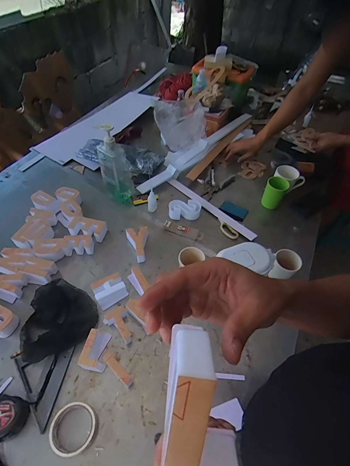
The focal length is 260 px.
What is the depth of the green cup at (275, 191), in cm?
93.8
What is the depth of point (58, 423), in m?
0.522
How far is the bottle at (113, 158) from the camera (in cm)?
86.5
